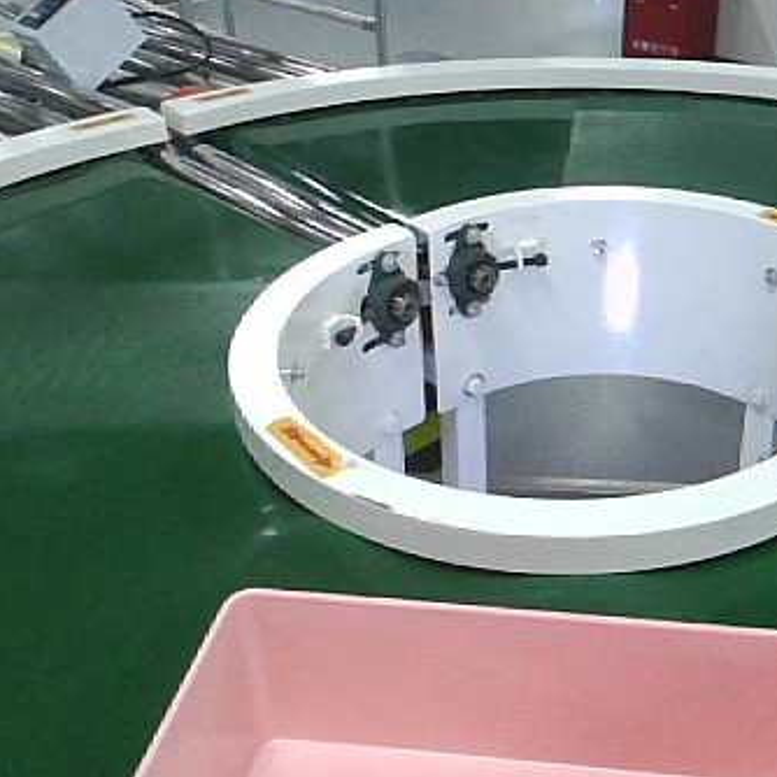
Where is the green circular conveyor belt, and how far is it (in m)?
(36, 494), 0.869 m
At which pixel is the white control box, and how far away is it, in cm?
(82, 31), 190.6 cm
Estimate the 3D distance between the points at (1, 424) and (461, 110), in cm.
94.9
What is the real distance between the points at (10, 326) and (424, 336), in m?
0.410
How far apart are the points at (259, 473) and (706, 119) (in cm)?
107.4
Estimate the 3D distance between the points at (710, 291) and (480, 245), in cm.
26.5
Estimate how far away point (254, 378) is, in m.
0.930
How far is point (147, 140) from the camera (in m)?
1.526
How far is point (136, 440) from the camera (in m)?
0.922
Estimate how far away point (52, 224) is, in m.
1.329
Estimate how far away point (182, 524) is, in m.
0.841
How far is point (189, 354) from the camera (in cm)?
104.6
